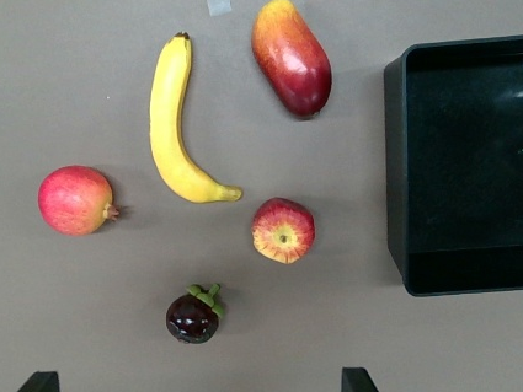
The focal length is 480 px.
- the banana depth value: 0.51 metres
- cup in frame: no
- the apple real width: 0.07 metres
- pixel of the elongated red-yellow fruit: (292, 59)
